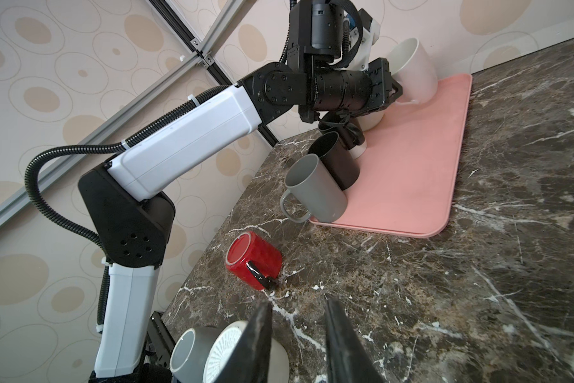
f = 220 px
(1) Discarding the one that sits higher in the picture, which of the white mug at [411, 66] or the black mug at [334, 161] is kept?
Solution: the black mug
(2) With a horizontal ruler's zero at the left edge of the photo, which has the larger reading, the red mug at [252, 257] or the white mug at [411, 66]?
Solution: the white mug
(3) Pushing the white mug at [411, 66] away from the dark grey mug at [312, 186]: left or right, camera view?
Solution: right
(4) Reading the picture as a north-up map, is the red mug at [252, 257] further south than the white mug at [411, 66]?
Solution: yes
